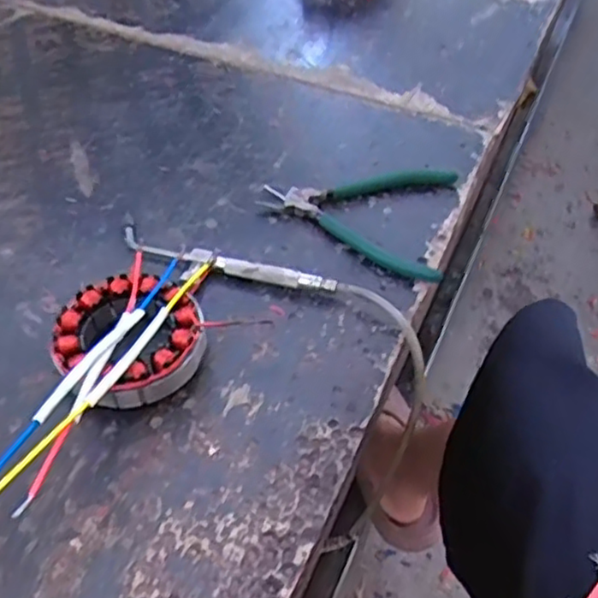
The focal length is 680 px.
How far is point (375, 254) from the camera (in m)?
0.531
